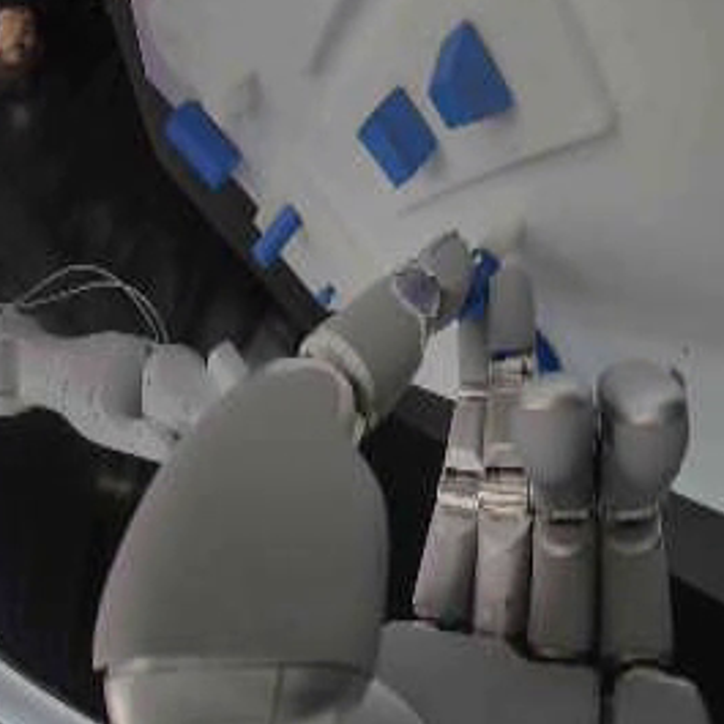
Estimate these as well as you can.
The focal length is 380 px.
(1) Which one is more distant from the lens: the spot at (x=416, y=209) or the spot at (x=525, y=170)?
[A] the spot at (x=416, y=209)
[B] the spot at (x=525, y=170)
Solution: [A] the spot at (x=416, y=209)
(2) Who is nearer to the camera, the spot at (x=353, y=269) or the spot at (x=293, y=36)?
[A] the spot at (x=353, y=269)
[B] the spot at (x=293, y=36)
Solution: [B] the spot at (x=293, y=36)
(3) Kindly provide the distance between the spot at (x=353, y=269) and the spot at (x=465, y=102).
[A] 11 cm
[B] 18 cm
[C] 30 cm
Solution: [B] 18 cm
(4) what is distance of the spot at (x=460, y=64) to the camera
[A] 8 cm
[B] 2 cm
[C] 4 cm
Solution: [A] 8 cm
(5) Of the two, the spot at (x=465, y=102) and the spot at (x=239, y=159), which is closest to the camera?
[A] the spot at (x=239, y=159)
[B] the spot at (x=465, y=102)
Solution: [B] the spot at (x=465, y=102)
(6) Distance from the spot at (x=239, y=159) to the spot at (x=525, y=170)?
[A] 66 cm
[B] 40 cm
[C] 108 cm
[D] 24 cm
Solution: [D] 24 cm
